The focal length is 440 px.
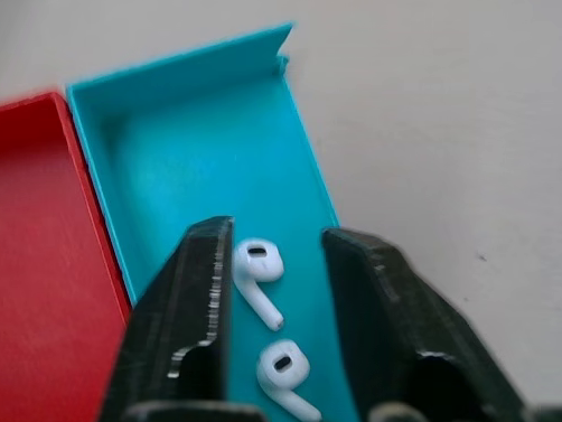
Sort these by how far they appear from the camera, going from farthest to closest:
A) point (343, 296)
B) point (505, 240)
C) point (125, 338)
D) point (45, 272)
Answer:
point (505, 240) > point (45, 272) > point (343, 296) > point (125, 338)

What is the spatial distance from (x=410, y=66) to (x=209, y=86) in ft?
0.28

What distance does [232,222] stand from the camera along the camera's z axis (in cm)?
9.6

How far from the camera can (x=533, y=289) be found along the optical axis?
0.611 feet

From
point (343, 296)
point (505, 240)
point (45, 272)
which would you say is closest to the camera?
point (343, 296)

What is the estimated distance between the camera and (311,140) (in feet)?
0.58

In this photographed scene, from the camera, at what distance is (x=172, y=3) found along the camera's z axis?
0.17 meters

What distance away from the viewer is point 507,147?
194 mm

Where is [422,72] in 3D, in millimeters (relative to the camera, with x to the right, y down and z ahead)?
(60, -60, 192)

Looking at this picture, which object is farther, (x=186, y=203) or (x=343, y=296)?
(x=186, y=203)

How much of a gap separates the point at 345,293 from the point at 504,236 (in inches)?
5.14

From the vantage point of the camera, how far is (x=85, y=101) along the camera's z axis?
0.14m

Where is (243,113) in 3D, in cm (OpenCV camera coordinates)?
(-1.5, -3.9, 17.2)

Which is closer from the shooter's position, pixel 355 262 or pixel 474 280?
pixel 355 262

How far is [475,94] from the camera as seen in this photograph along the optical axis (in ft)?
0.64

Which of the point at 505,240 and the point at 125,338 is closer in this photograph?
the point at 125,338

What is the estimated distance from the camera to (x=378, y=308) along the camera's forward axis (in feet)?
0.23

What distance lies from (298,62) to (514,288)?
0.418 ft

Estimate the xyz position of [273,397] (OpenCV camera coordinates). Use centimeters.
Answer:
(-0.3, 6.5, 15.5)

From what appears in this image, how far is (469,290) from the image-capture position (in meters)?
0.18

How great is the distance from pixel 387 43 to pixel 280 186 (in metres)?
0.08

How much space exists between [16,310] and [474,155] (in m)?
0.19

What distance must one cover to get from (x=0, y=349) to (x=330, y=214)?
12.9 centimetres
